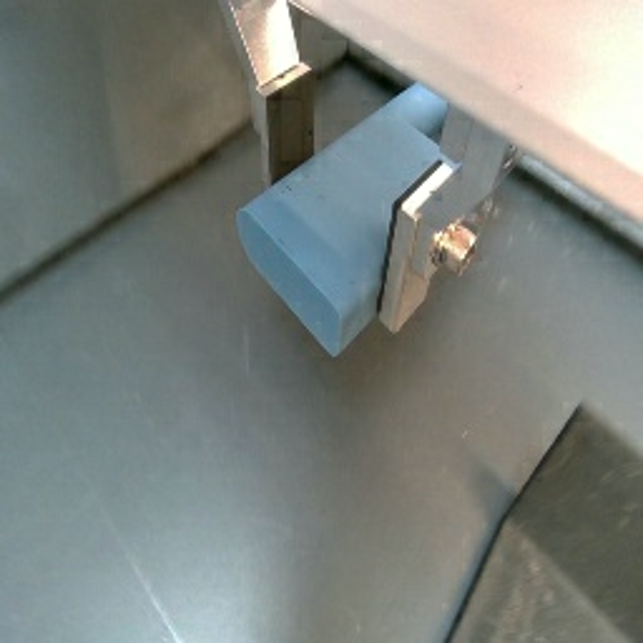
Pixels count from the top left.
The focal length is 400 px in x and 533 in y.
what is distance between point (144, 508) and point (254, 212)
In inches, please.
3.6 in
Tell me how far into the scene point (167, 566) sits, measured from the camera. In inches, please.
5.4 in
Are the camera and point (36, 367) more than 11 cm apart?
yes
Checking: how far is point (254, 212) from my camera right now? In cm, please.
13.8 cm
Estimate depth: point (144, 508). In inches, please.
5.7 in
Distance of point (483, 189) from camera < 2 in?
no
